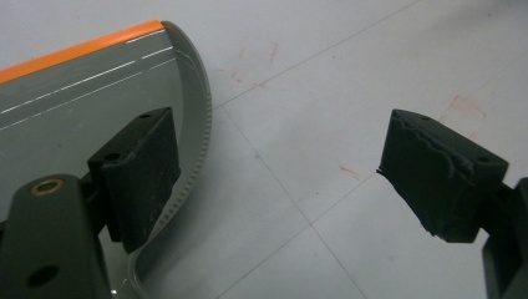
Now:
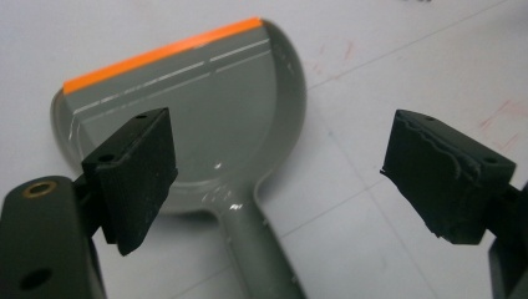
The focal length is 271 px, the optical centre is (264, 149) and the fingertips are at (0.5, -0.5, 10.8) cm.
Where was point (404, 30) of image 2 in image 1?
[335, 26]
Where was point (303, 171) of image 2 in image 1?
[223, 211]
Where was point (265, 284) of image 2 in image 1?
out of view
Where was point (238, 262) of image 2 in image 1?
out of view
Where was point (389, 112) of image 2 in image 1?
[329, 121]
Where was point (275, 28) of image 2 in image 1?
[178, 32]
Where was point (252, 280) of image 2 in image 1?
out of view
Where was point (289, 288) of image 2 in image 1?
out of view
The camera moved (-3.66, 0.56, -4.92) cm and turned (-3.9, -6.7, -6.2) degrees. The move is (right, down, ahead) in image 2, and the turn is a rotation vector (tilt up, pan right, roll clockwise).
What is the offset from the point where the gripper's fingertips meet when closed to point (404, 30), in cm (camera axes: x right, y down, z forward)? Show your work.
Same point in image 1: (335, 26)
Lens distortion: small
Without the rotation = (335, 26) rotated by (3.9, 6.7, 6.2) degrees = (388, 8)
Parallax in y = 8 - 30 = -22 px
Pixels from centre = 8 - 149 = -141 px
Depth = (focal length * move down - pixels from centre * move ahead) / parallax = (271 * 0.56 - (-141) * (-4.92)) / (-22) = (151.76 - 693.72) / (-22) = -541.96 / (-22) = 24.6 cm
Right of the camera = (x - centre x) * depth / focal length = (404 - 264) * 24.6 / 271 = 12.7 cm
Down from the camera = (y - centre y) * depth / focal length = (30 - 149) * 24.6 / 271 = -10.8 cm
Offset = (right, down, depth) - fingertips = (12.7, -10.8, 24.6) - (0.5, -0.5, 10.8) = (12.2, -10.3, 13.8) cm
Would the fingertips close on that exact spot? no
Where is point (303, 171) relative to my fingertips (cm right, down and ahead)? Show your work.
Same point in image 1: (223, 211)
Lens distortion: small
Without the rotation = (223, 211) rotated by (3.9, 6.7, 6.2) degrees = (250, 188)
Parallax in x = 250 - 303 = -53 px
Pixels from centre = 250 - 264 = -14 px
Depth = (focal length * move right - pixels from centre * move ahead) / parallax = (271 * (-3.66) - (-14) * (-4.92)) / (-53) = (-991.86 - 68.88) / (-53) = -1060.74 / (-53) = 20.0 cm
Right of the camera = (x - centre x) * depth / focal length = (303 - 264) * 20.0 / 271 = 2.9 cm
Down from the camera = (y - centre y) * depth / focal length = (171 - 149) * 20.0 / 271 = 1.6 cm
Offset = (right, down, depth) - fingertips = (2.9, 1.6, 20.0) - (0.5, -0.5, 10.8) = (2.4, 2.1, 9.2) cm
Would the fingertips close on that exact spot? no
